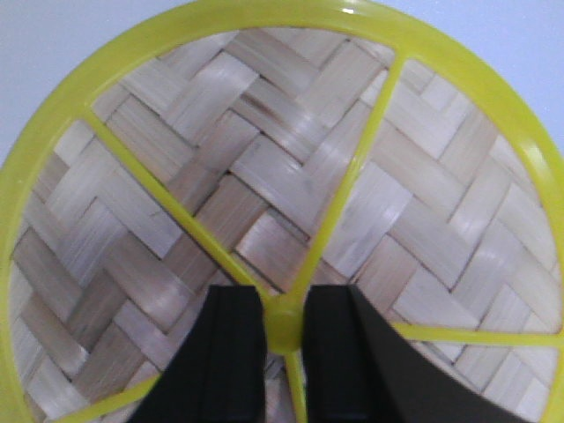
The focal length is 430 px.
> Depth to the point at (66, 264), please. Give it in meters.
Estimated at 0.141m.
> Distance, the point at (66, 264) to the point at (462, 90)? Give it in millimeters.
Roughly 150mm.
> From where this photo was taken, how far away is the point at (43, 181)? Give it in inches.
About 5.8in.
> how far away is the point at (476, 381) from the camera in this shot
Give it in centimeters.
It's about 13.8cm away.
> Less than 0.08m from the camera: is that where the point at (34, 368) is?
No
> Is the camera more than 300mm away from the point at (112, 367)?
No
